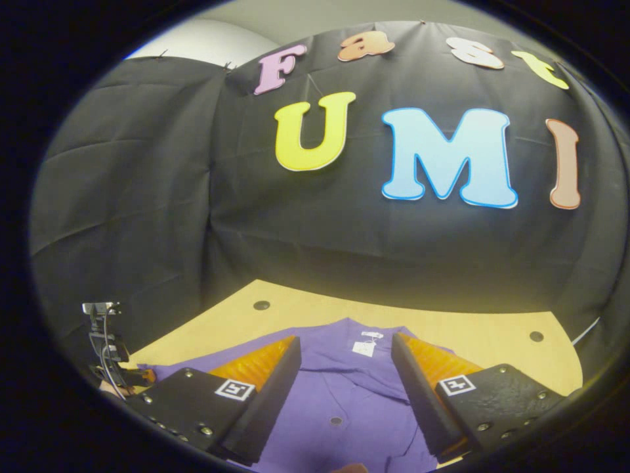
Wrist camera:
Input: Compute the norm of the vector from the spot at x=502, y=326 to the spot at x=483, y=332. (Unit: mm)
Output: 71mm
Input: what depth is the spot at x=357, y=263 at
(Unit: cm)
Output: 56.9cm
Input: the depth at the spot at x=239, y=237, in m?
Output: 0.808m
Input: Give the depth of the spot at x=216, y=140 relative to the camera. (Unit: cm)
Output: 80.0cm
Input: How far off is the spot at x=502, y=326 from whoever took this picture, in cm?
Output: 32.9cm
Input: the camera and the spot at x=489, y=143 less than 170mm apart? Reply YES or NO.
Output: NO
